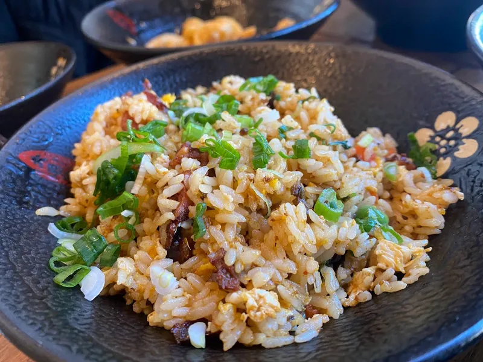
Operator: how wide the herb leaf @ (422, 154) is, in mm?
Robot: around 14 millimetres
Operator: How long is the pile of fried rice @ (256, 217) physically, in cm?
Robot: around 15.6 centimetres
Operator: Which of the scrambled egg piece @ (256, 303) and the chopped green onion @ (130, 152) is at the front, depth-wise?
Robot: the scrambled egg piece
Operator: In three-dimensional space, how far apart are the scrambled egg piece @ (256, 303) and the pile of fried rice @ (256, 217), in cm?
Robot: around 4.0 centimetres
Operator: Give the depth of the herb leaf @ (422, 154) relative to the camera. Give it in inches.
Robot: around 11.5 inches
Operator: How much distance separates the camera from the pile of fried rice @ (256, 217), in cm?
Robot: around 24.7 centimetres
